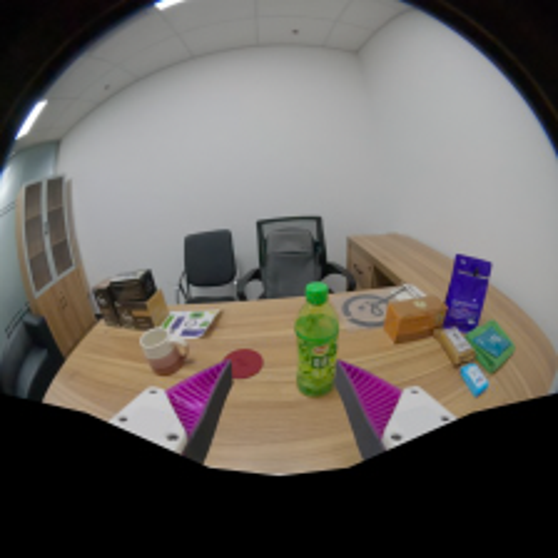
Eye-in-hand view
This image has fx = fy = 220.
From the camera, how far is the dark red round coaster? I need it in centimeters. Answer 'NOT_FOUND' if you can't see it.
42.2

Tell me which of the point at (125, 367) and the light wooden tabletop at (275, 424) sits nearer to the lens. Answer 'NOT_FOUND' if you can't see it.
light wooden tabletop at (275, 424)

